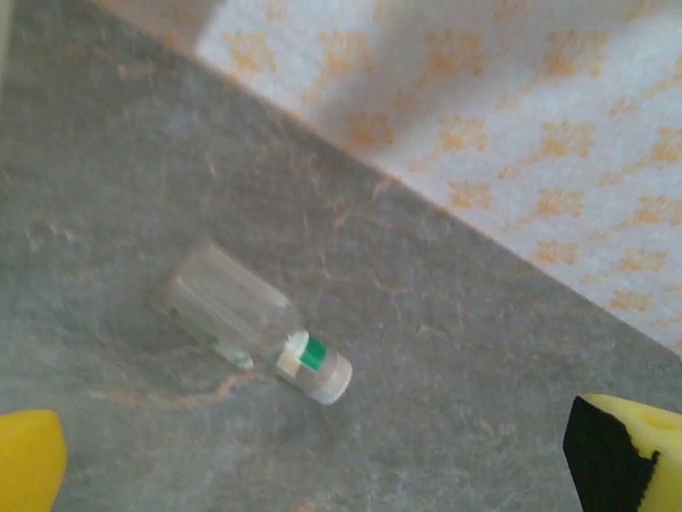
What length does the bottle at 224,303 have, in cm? 15.9 centimetres
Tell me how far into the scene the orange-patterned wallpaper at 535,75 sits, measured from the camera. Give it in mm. 434 millimetres
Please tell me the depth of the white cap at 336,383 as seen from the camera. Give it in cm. 40.0 centimetres
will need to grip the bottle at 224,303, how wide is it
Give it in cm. 6.6 centimetres
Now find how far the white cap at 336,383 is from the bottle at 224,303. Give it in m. 0.109 metres
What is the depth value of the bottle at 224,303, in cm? 37.3 centimetres
